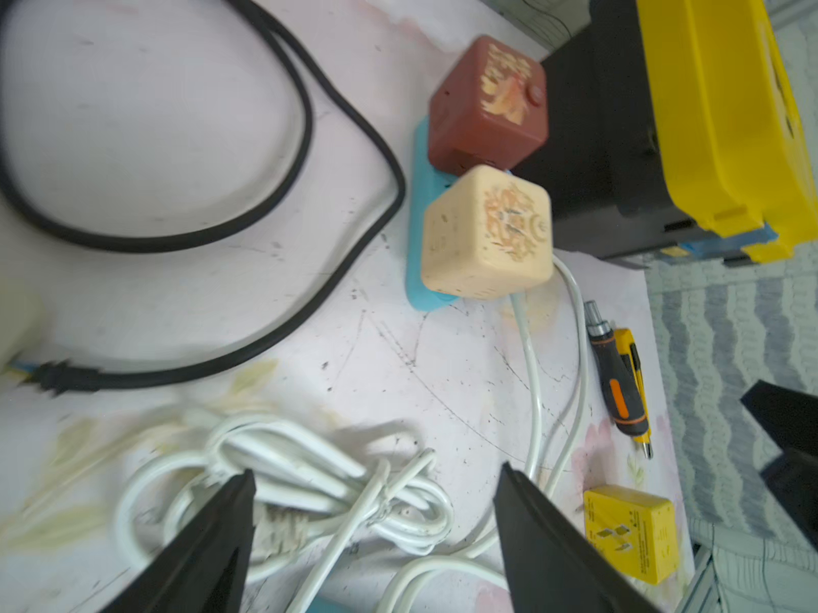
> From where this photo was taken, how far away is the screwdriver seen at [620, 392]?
39.4 cm
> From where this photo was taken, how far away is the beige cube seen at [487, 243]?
18.1 cm
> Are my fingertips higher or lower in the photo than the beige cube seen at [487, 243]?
Lower
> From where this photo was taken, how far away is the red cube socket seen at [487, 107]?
20.0 cm
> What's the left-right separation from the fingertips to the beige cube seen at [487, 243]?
5.8 cm right
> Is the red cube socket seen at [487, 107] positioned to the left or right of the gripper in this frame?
Right
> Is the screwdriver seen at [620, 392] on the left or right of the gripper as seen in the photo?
Right
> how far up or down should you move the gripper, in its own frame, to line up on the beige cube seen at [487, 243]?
3.0 cm up
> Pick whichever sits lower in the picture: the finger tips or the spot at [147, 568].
The spot at [147, 568]
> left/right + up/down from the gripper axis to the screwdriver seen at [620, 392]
27.9 cm right / 18.0 cm down
